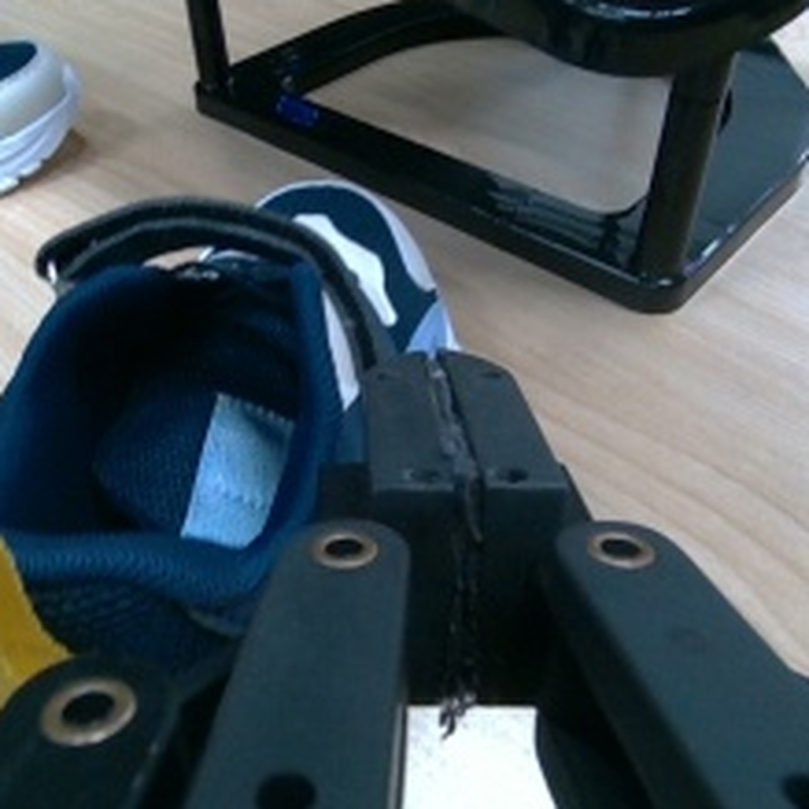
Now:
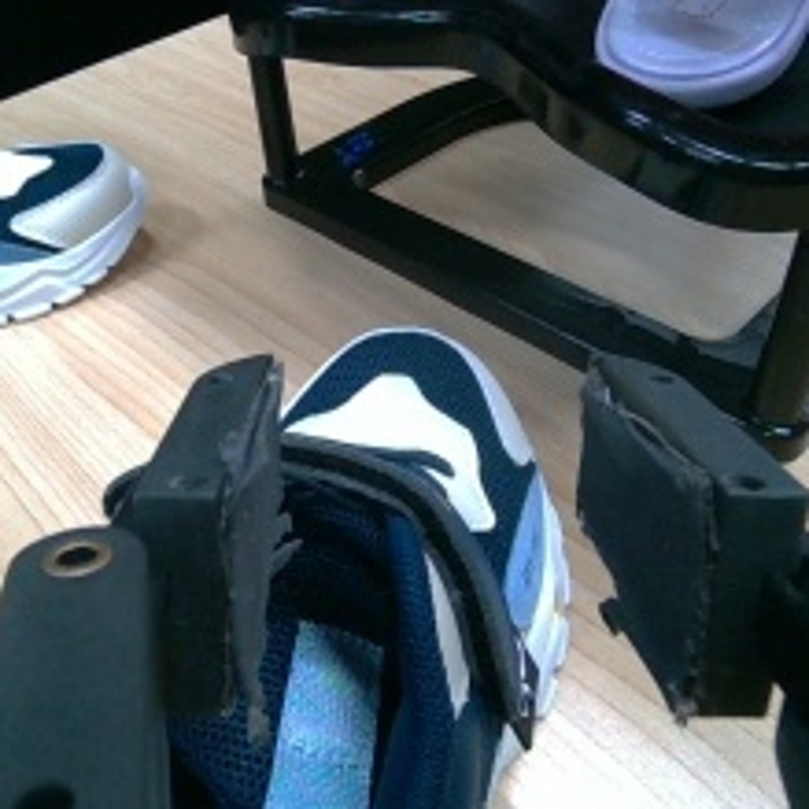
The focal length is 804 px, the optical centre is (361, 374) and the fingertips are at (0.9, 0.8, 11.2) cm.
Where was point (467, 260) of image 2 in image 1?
[388, 153]
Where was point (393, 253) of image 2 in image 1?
[318, 147]
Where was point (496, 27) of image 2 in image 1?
out of view
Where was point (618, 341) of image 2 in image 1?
[520, 217]
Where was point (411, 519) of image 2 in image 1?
[311, 263]
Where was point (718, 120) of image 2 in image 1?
out of view
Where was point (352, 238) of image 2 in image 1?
[280, 136]
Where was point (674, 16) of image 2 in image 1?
out of view
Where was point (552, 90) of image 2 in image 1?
out of view
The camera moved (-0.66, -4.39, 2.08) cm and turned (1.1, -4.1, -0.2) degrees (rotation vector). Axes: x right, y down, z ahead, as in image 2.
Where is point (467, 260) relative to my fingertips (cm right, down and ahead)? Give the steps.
Same point in image 1: (388, 153)
Lens distortion: small
With the camera's turn undone = (388, 153) rotated by (-1.1, 4.1, 0.2) degrees = (446, 169)
Shift in y = 169 - 260 = -91 px
Pixels from centre = 169 - 374 = -205 px
Depth = (focal length · move down - pixels from centre · move ahead) / shift = (804 · (-4.39) - (-205) · 2.08) / (-91) = (-3529.56 - (-426.4)) / (-91) = -3103.16 / (-91) = 34.1 cm
Right of the camera = (x - centre x) · depth / focal length = (467 - 361) · 34.1 / 804 = 4.5 cm
Down from the camera = (y - centre y) · depth / focal length = (260 - 374) · 34.1 / 804 = -4.8 cm
Offset = (right, down, depth) - fingertips = (4.5, -4.8, 34.1) - (0.9, 0.8, 11.2) = (3.6, -5.6, 22.9) cm
Would closing now pinch that exact spot? no
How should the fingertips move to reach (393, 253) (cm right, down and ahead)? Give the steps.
Same point in image 1: (318, 147)
Lens distortion: small
With the camera's turn undone = (318, 147) rotated by (-1.1, 4.1, 0.2) degrees = (376, 164)
Shift in y = 164 - 253 = -89 px
Pixels from centre = 164 - 374 = -210 px
Depth = (focal length · move down - pixels from centre · move ahead) / shift = (804 · (-4.39) - (-210) · 2.08) / (-89) = (-3529.56 - (-436.8)) / (-89) = -3092.76 / (-89) = 34.8 cm
Right of the camera = (x - centre x) · depth / focal length = (393 - 361) · 34.8 / 804 = 1.4 cm
Down from the camera = (y - centre y) · depth / focal length = (253 - 374) · 34.8 / 804 = -5.2 cm
Offset = (right, down, depth) - fingertips = (1.4, -5.2, 34.8) - (0.9, 0.8, 11.2) = (0.5, -6.0, 23.6) cm
Would closing now pinch that exact spot? no
